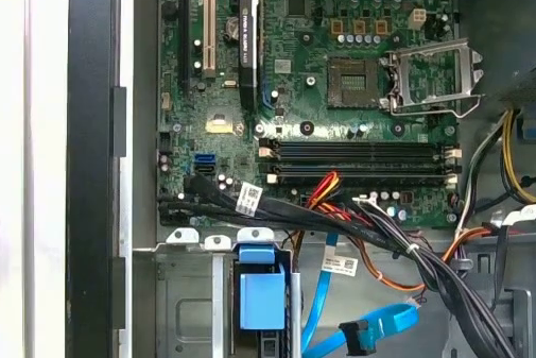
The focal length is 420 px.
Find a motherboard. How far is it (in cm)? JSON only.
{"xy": [281, 74], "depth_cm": 34.3}
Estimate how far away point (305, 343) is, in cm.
27.9
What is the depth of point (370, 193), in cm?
33.0
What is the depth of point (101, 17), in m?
0.18
